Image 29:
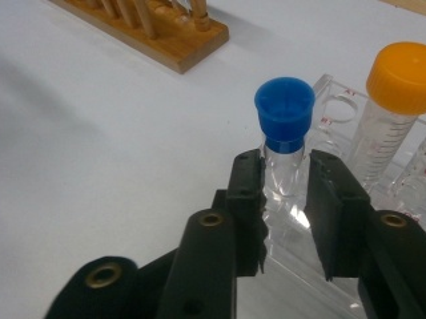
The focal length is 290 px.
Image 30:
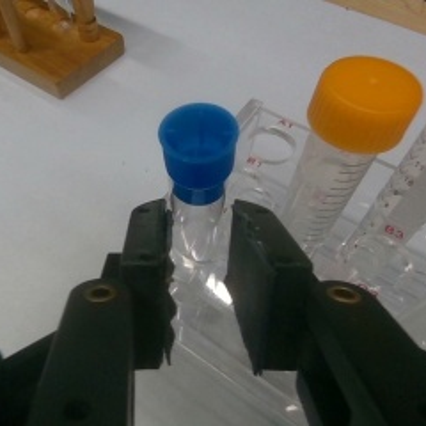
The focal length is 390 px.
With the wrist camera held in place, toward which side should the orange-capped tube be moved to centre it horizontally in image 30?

Left.

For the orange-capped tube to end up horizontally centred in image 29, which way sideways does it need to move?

Left.

